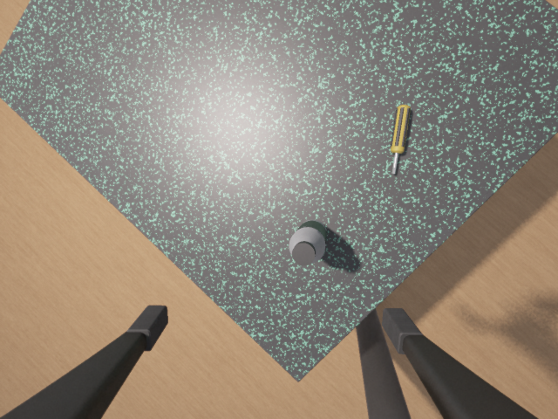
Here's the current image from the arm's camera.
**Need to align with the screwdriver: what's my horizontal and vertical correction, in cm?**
Right: 19.8 centimeters, up: 10.3 centimeters

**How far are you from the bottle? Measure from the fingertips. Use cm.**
25.7 centimeters

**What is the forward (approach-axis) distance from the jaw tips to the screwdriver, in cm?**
36.4 centimeters

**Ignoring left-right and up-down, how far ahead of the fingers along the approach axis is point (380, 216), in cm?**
37.4 centimeters

